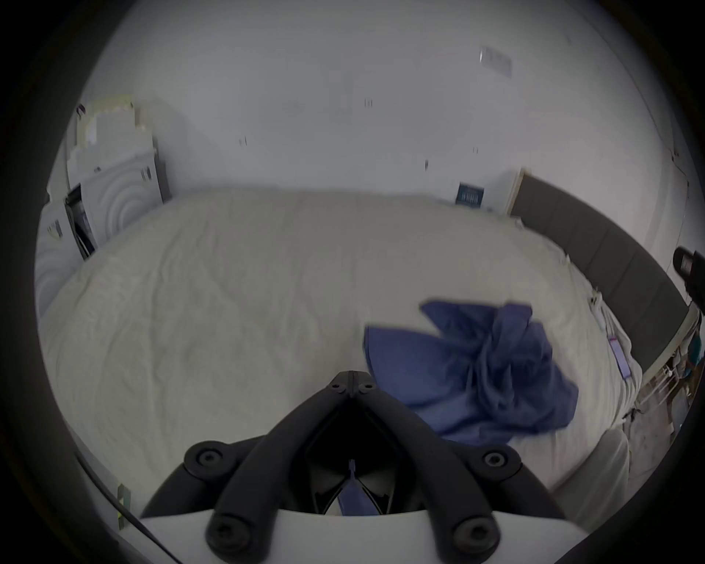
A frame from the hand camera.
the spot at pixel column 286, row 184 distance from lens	100 cm
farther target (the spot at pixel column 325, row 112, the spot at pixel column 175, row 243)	The spot at pixel column 325, row 112
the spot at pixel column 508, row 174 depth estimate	92 cm
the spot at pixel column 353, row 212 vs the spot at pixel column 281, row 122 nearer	The spot at pixel column 353, row 212
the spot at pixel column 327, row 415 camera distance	7 cm
